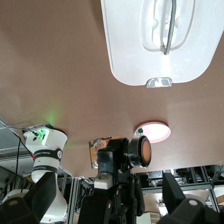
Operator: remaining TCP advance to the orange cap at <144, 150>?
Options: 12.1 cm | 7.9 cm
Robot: 12.1 cm
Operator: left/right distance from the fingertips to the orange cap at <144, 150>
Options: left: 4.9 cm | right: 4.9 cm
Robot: right: 4.9 cm
